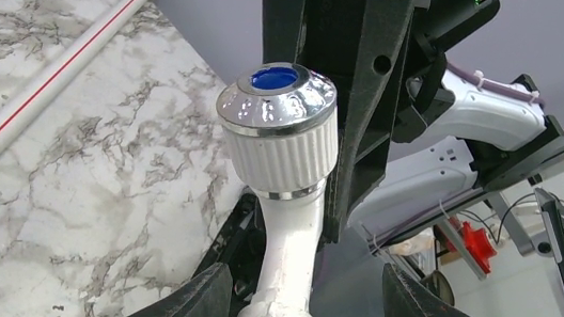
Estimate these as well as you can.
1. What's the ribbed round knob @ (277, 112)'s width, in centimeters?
3.4 cm, roughly.
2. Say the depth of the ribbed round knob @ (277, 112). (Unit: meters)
I'd say 0.120 m.
